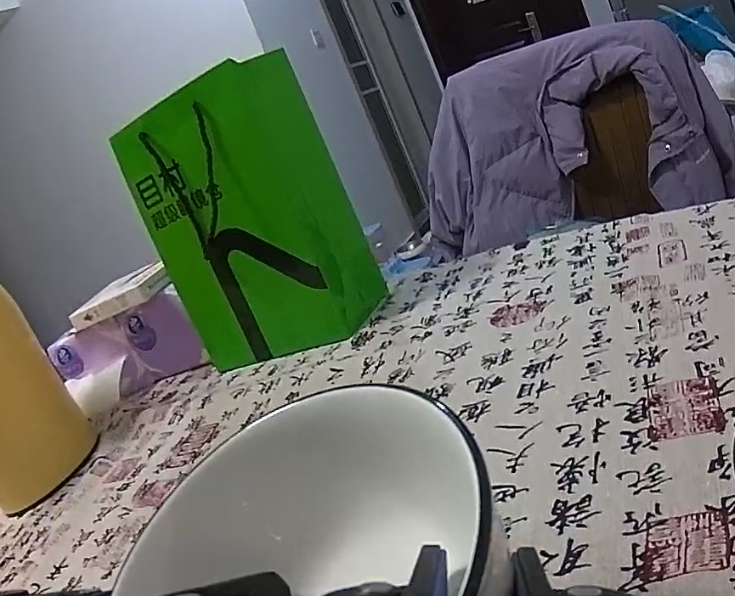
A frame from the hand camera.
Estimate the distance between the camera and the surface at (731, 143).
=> 98.7 centimetres
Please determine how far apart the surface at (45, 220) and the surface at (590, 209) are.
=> 352.4 centimetres
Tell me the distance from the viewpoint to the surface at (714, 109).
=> 97.8 centimetres
